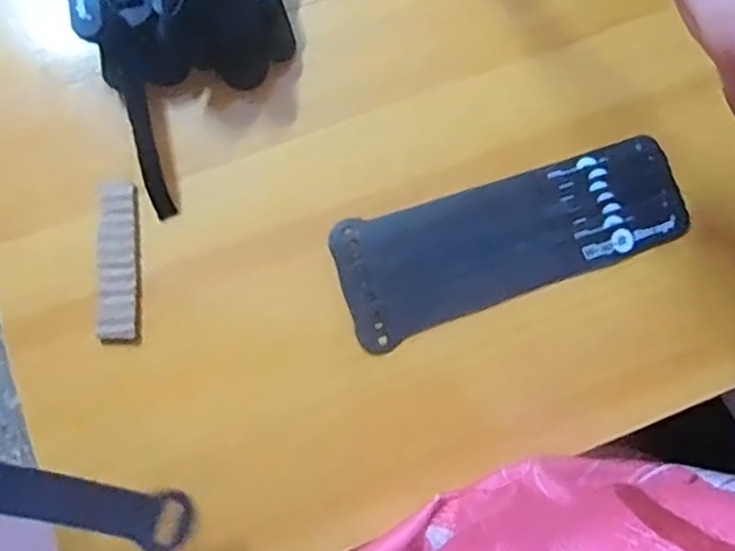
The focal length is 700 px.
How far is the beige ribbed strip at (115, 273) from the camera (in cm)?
38.7
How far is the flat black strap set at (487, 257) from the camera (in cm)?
40.1
